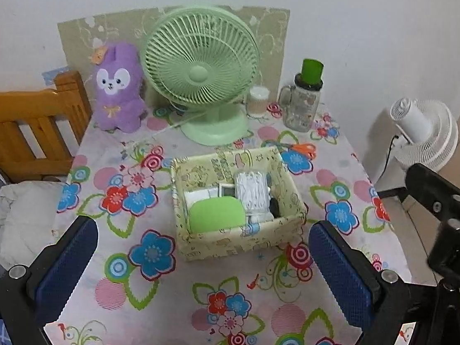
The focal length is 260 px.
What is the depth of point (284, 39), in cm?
61.2
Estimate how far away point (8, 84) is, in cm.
61.7
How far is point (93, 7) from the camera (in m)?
0.516
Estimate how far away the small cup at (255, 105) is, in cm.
70.1
